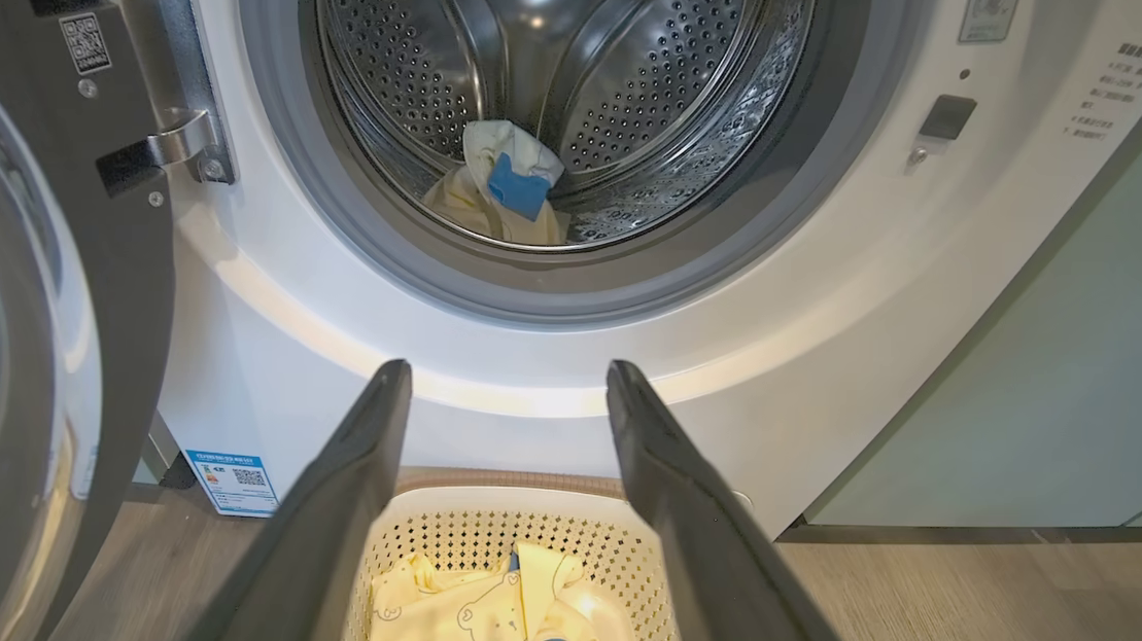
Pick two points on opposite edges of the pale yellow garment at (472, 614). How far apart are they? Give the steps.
Physical span: about 19.2 cm
Endpoints: (371, 615), (578, 614)
Span in pixels = sqrt((578 - 371)^2 + (615 - 614)^2) = 207 px
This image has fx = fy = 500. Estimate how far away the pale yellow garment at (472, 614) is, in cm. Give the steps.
Depth = focal length * physical span / span in pixels = 500 * 19.2 / 207 = 46.4 cm
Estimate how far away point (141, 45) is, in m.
0.21
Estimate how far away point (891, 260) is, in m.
0.31
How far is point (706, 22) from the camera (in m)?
0.57
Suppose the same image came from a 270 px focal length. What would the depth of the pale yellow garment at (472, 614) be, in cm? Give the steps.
Depth = focal length * physical span / span in pixels = 270 * 19.2 / 207 = 25.0 cm
